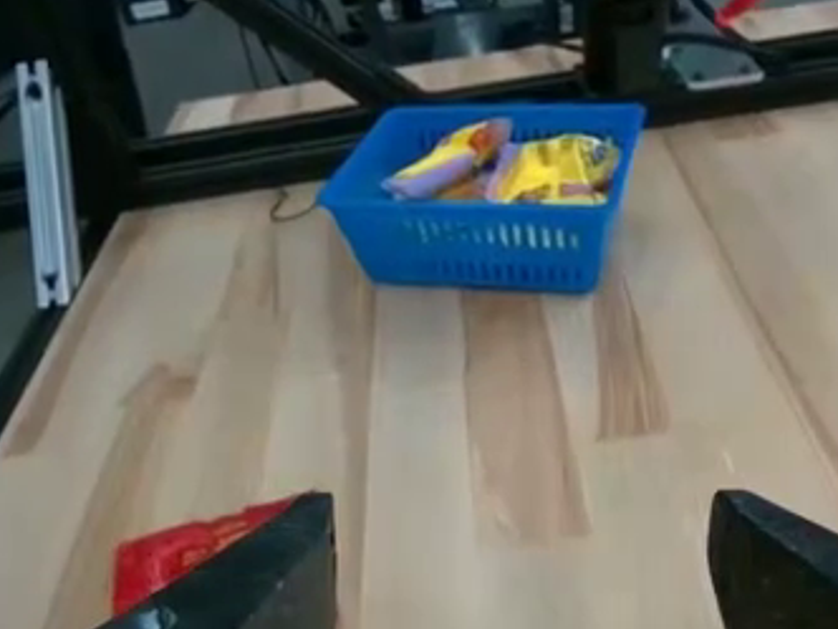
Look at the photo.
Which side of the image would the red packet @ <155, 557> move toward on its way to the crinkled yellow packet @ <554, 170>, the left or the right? right
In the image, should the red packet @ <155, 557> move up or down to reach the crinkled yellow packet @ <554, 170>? up
